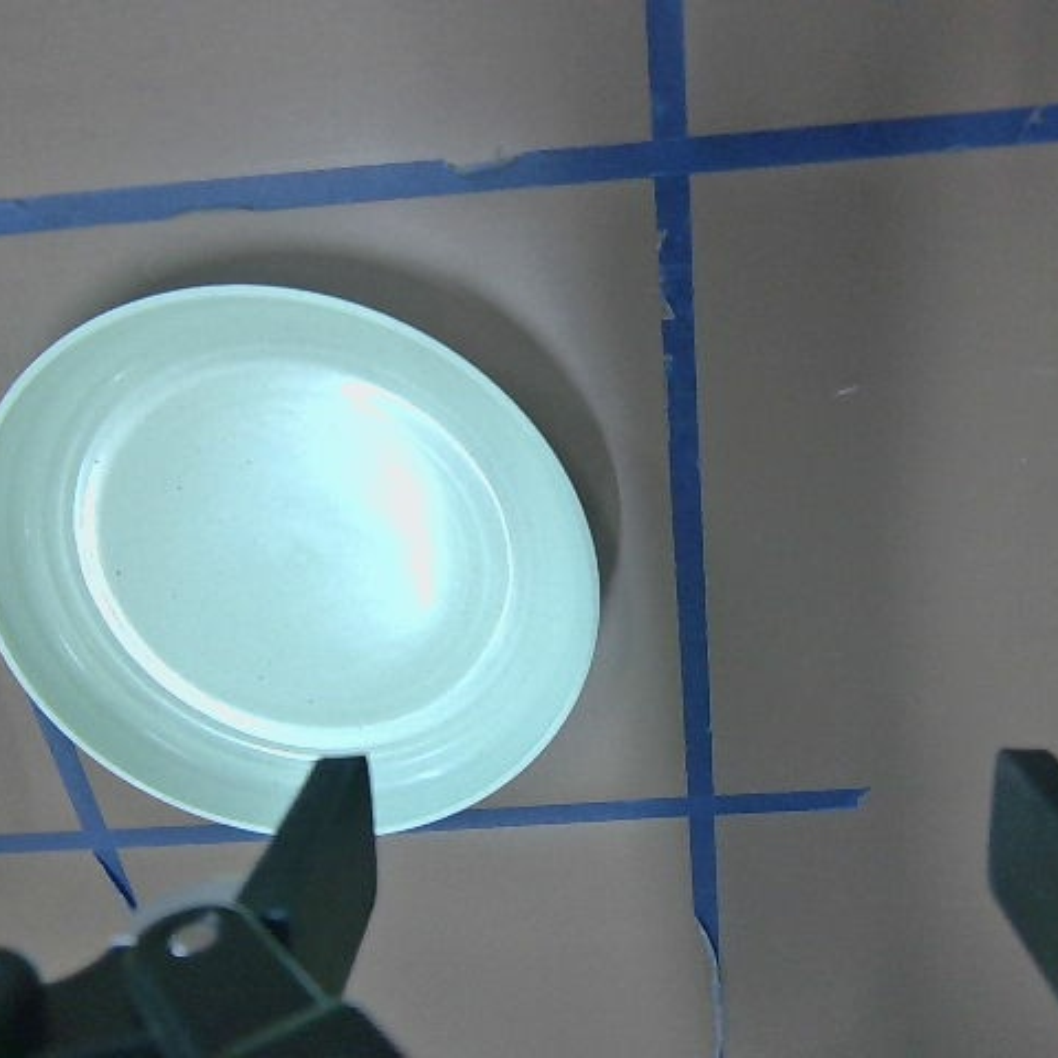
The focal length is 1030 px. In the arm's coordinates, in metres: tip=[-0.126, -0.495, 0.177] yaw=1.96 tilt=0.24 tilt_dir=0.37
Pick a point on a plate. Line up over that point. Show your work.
Plate: pixel (272, 538)
Going straight down, the gripper lands at: (655, 404)
Offset right in the picture ~ -0.124 m
Offset up in the picture ~ -0.042 m
Picture right, in the arm's axes = (cos(yaw), sin(yaw)) = (cos(1.96), sin(1.96)) = (-0.379, 0.925)
Picture up, in the arm's axes = (-sin(yaw), cos(yaw)) = (-0.925, -0.379)
Move = offset right * picture right + offset up * picture up = -0.124 * (-0.379, 0.925) + (-0.042) * (-0.925, -0.379) = (0.086, -0.099) m
Goal = tip + move = (-0.126, -0.495) + (0.086, -0.099) = (-0.040, -0.594) m
Distance to move = sqrt(0.086**2 + (-0.099)**2) = 0.131 m
Lined up before the move (within 0.02 m)? 0.131 >= 0.02, so no
